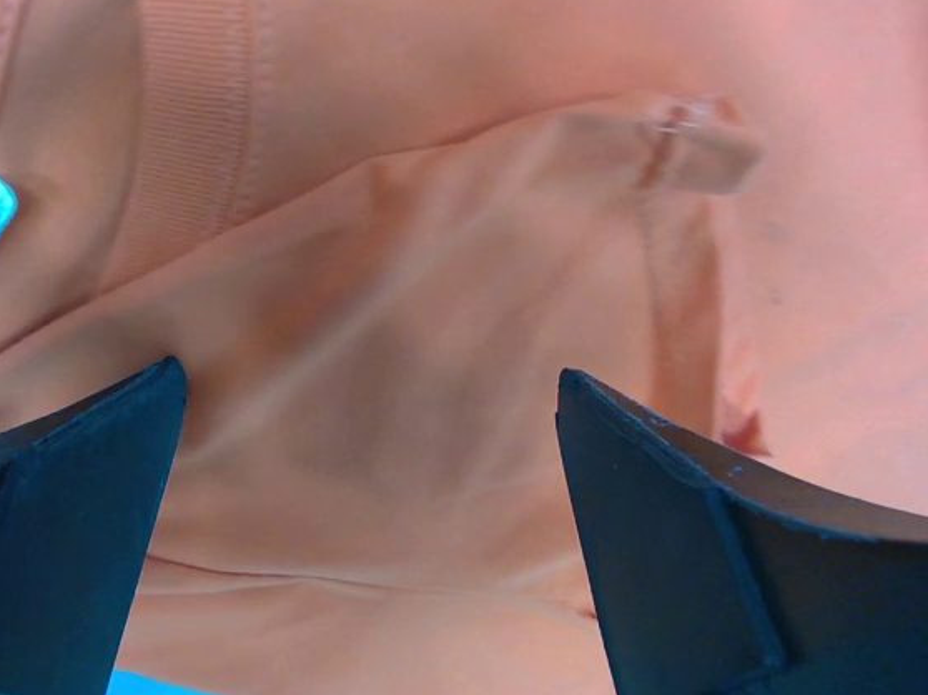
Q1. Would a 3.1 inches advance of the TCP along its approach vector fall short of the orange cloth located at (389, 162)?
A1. no

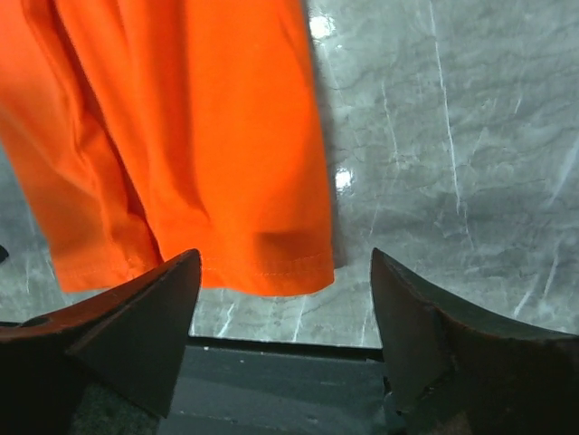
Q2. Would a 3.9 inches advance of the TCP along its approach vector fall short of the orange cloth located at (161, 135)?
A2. no

